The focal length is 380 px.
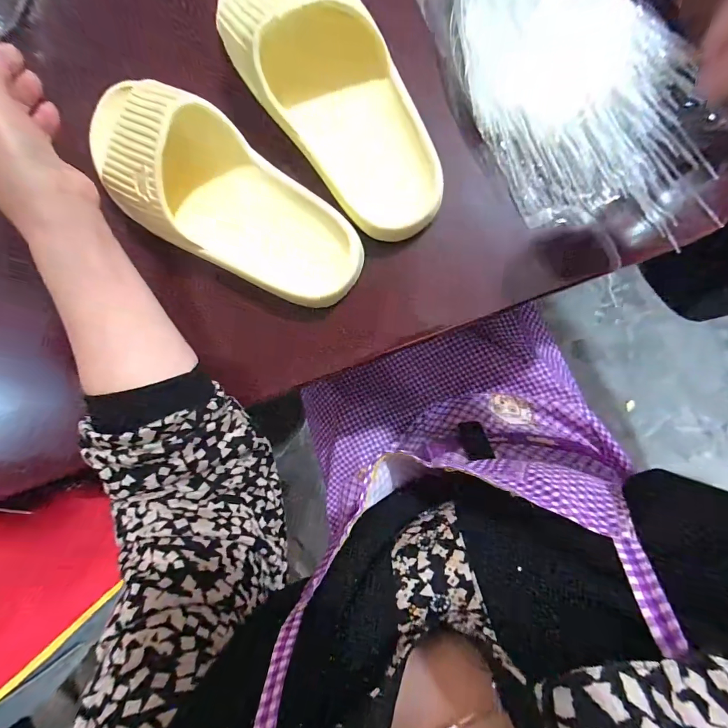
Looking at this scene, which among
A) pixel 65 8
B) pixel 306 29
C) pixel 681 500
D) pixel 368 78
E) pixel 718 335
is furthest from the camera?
pixel 718 335

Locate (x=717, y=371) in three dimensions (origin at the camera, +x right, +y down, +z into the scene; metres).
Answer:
(0.950, 0.021, 1.016)

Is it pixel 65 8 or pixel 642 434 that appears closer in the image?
pixel 65 8

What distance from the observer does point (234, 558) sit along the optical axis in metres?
0.257

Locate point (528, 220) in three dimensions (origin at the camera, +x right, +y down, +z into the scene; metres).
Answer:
(0.123, -0.107, 0.282)

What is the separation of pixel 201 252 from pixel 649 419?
46.06 inches

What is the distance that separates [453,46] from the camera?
0.934 ft

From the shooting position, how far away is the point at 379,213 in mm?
281

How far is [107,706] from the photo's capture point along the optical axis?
0.606 ft

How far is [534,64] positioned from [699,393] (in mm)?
1106

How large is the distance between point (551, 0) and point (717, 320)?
111.5 centimetres

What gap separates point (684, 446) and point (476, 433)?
944 mm

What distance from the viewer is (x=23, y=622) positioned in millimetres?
372

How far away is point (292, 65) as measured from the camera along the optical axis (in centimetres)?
25.7

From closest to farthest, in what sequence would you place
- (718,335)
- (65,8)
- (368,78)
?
(368,78), (65,8), (718,335)

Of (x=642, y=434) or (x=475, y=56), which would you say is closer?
(x=475, y=56)

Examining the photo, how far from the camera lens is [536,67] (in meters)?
0.276

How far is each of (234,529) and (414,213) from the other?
0.261 m

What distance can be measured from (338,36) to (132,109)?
0.162m

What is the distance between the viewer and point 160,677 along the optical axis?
0.625 ft

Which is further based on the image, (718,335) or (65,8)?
(718,335)

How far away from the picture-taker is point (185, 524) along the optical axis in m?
0.251

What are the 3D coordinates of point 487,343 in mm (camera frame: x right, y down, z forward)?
(172, -29, 524)
